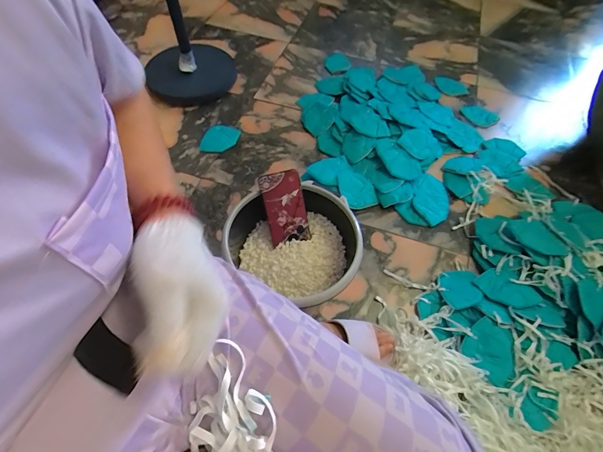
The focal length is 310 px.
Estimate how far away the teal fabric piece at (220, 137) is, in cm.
105.3
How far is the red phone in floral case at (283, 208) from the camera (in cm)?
61.4
